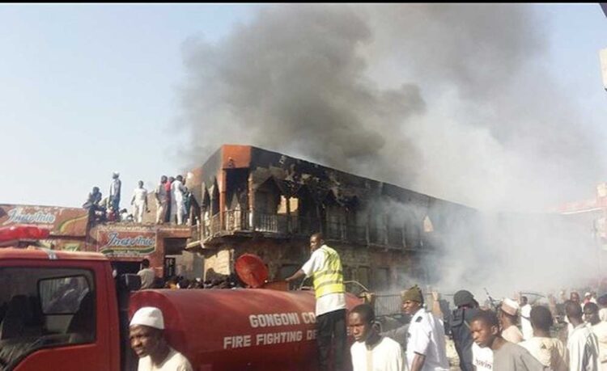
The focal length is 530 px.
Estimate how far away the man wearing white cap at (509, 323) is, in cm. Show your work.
Opposite edges: (507, 298), (513, 342)
Real size ≈ 38.6 cm
Apparent size = sqrt((513 - 507)^2 + (342 - 298)^2) = 44 px
Distance from the camera = focal length * real size / apparent size = 530 * 38.6 / 44 = 465.0 cm
